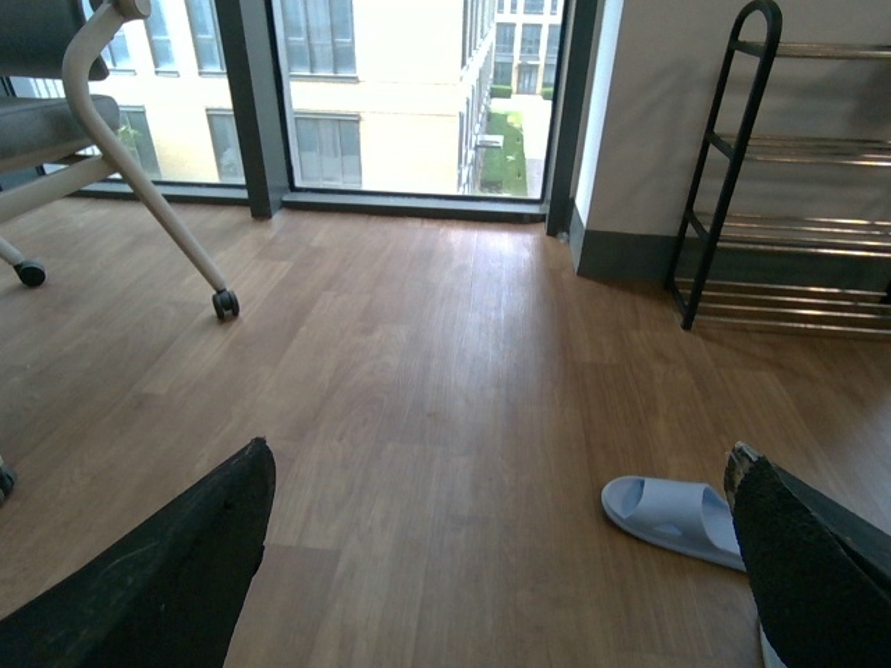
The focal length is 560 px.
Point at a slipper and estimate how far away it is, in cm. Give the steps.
Location: (675, 514)
Opposite edges: (668, 549), (688, 482)
Apparent span = √((688 - 668)² + (549 - 482)²) = 70 px
Physical span ≈ 8.1 cm
Distance from the camera = focal length · physical span / apparent span = 560 · 8.1 / 70 = 64.8 cm
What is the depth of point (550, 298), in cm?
118.8
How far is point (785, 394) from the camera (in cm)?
90.8
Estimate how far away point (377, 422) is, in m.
0.856
